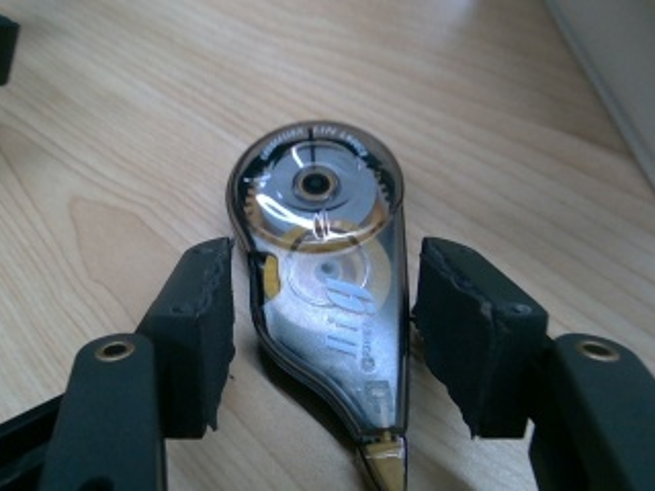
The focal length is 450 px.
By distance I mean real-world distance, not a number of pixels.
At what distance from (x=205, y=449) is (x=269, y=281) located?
41 mm

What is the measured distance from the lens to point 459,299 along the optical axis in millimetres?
77

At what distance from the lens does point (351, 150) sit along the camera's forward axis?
0.417 ft

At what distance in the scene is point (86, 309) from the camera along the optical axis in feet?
0.39

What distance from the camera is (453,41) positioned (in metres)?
0.18

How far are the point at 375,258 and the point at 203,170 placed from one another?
0.230 ft

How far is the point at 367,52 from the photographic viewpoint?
0.18 meters

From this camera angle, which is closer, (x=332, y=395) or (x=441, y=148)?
(x=332, y=395)

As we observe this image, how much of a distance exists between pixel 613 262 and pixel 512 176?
0.121 feet

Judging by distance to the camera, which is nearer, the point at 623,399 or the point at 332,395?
the point at 623,399

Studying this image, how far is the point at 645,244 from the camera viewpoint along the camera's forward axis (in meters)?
0.13

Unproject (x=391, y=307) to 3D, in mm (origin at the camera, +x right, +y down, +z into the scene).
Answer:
(14, 14, 100)

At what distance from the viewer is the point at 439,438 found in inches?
3.95

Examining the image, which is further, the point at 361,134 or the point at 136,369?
the point at 361,134

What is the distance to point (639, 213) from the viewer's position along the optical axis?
13.5 centimetres

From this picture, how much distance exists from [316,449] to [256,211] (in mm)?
60

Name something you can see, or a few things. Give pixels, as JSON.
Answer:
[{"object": "clear teardrop-shaped correction tape dispenser", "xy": [322, 277]}]

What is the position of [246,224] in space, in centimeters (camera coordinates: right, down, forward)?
(-2.2, -0.6, 11.8)
